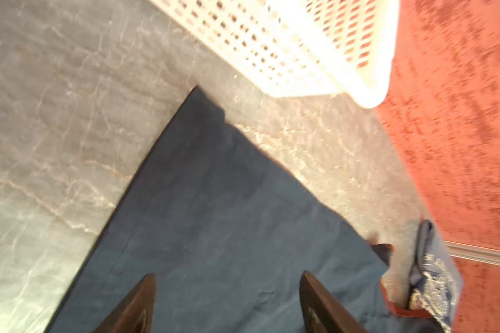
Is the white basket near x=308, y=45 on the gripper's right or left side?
Right, as far as I can tell.
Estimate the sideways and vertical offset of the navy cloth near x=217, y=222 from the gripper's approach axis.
The gripper should go 0.3 inches left and 1.7 inches down.
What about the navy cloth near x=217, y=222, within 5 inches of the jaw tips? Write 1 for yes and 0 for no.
1
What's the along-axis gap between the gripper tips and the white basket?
The white basket: 3.1 inches.
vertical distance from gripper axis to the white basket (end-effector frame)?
Approximately 3.9 inches up.
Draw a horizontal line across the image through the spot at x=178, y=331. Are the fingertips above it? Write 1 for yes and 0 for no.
1.
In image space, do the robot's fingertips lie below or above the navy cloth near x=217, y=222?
In the camera image, the robot's fingertips are below the navy cloth near x=217, y=222.
